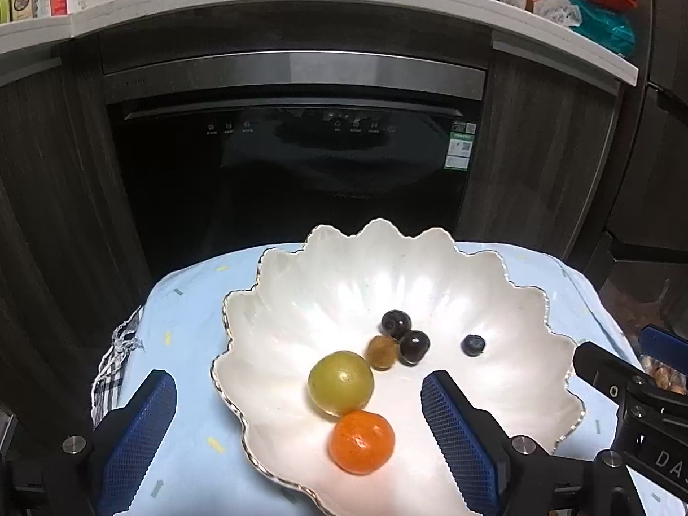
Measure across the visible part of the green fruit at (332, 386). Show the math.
True size: about 4.8 cm
Edge pixels: (308, 396), (372, 371)
Apparent size = sqrt((372 - 308)^2 + (396 - 371)^2) = 69 px
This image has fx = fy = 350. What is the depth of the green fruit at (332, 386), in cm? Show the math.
Distance = focal length * true size / apparent size = 350 * 4.8 / 69 = 24.3 cm
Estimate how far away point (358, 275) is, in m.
0.331
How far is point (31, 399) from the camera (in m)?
0.329
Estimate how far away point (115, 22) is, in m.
0.320
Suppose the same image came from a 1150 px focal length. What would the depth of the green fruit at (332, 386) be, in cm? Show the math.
Distance = focal length * true size / apparent size = 1150 * 4.8 / 69 = 80.0 cm
